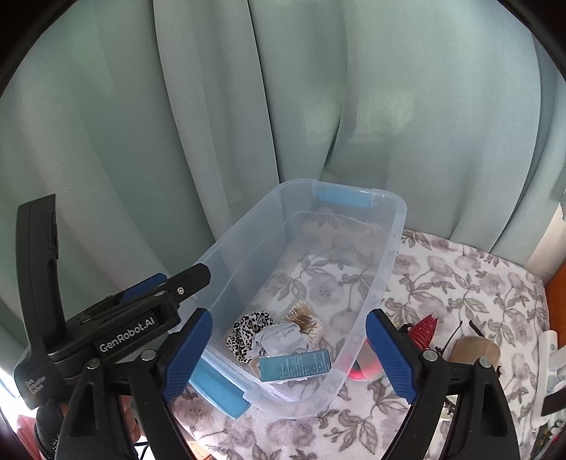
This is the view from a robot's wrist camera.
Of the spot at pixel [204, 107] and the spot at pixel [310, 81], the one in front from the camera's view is the spot at pixel [204, 107].
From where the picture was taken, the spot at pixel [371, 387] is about 10 inches away.
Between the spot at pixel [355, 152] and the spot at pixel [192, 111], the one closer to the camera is the spot at pixel [192, 111].
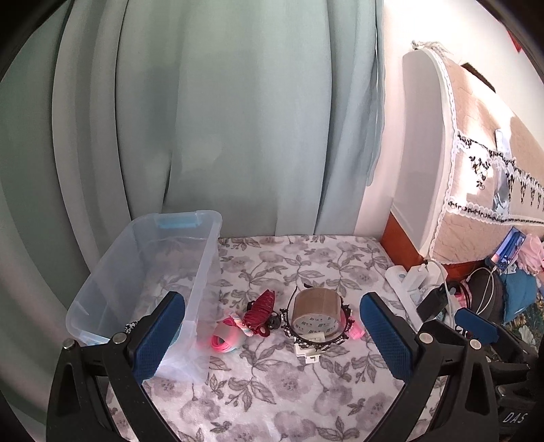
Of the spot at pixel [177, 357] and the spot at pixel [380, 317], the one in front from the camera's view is the spot at pixel [380, 317].
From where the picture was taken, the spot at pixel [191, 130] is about 14 inches away.
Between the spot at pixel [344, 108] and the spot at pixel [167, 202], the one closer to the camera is the spot at pixel [344, 108].
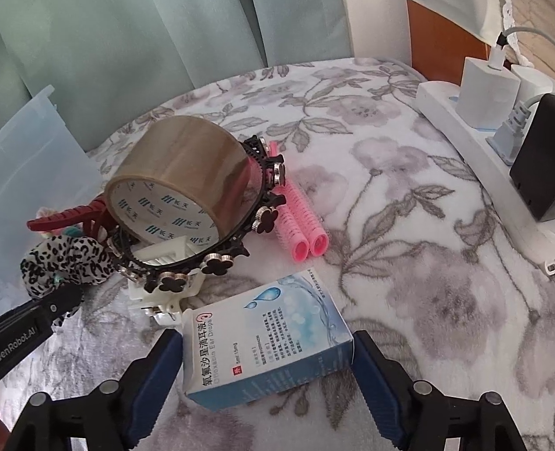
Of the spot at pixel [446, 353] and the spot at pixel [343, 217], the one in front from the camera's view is the spot at pixel [446, 353].
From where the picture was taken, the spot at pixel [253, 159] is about 7 inches away.
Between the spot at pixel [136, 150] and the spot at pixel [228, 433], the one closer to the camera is the spot at pixel [228, 433].
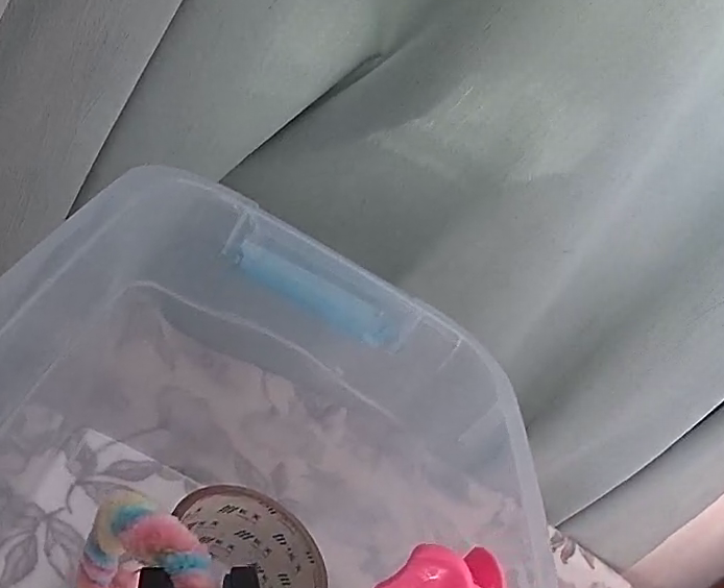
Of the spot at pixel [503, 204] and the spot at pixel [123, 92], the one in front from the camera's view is the spot at pixel [123, 92].
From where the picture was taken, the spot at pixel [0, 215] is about 11 inches away.
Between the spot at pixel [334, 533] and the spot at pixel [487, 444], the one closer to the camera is the spot at pixel [487, 444].
